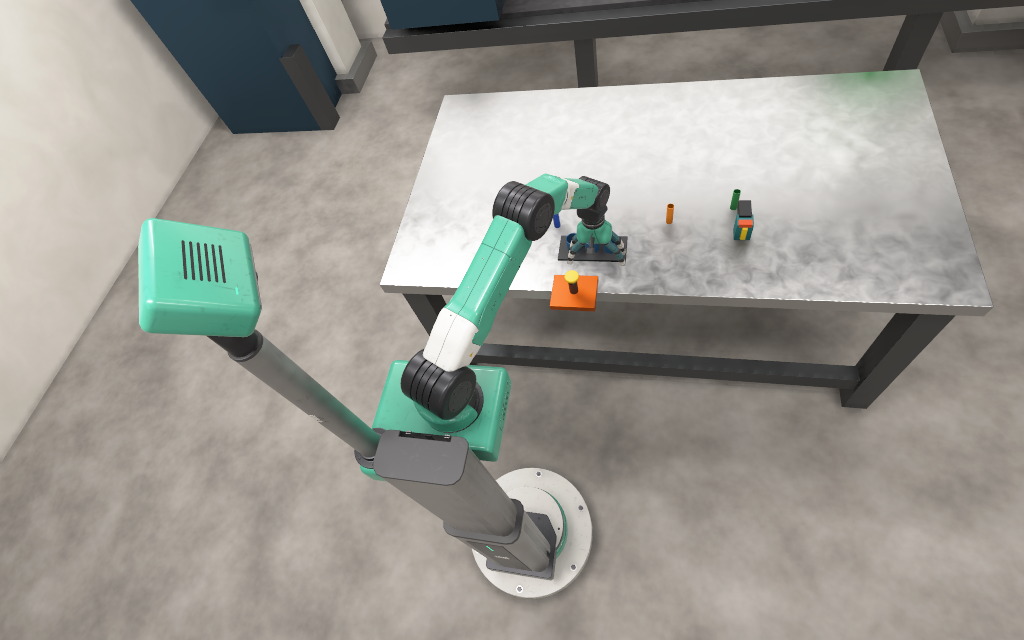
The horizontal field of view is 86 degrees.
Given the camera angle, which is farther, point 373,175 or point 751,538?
point 373,175

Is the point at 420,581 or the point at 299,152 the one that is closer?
the point at 420,581

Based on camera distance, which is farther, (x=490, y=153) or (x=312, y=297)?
(x=312, y=297)

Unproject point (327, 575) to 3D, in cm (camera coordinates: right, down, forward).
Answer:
(-75.1, 104.0, 222.7)

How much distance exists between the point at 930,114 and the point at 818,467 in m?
1.30

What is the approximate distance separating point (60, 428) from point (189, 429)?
0.78 m

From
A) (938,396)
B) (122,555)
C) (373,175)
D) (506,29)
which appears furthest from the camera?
(373,175)

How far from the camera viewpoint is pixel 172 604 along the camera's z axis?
89.93 inches

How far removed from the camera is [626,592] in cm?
199.7

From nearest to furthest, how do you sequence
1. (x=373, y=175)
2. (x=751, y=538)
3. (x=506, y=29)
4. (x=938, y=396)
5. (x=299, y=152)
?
1. (x=751, y=538)
2. (x=938, y=396)
3. (x=506, y=29)
4. (x=373, y=175)
5. (x=299, y=152)

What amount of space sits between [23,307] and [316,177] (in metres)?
1.70

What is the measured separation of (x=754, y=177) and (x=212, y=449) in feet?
8.64

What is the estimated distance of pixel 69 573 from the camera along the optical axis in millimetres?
2442

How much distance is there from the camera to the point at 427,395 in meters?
1.07

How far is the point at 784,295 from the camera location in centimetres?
158.8

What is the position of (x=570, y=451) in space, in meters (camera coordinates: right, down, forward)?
(0.246, 0.554, 2.304)

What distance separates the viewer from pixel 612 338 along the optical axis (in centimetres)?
254.1

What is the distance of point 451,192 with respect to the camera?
2062 millimetres

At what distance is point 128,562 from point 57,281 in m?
1.67

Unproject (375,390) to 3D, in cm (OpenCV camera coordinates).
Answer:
(-65.7, 34.0, 263.4)

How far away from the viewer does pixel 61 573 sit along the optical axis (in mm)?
2449

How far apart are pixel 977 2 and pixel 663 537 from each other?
267.9 cm

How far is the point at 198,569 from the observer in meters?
2.34
